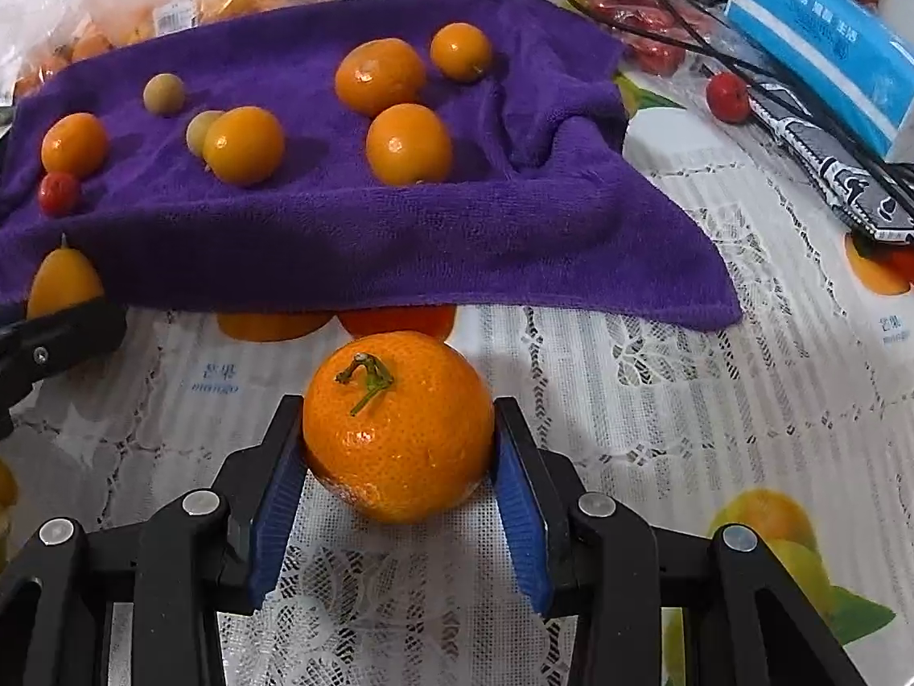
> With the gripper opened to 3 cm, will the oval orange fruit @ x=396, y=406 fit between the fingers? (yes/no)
No.
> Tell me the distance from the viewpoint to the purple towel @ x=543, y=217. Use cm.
13.0 cm.
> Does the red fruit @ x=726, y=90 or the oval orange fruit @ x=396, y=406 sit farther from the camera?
The red fruit.
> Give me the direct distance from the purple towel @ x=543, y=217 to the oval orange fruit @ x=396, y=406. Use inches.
2.7 in.
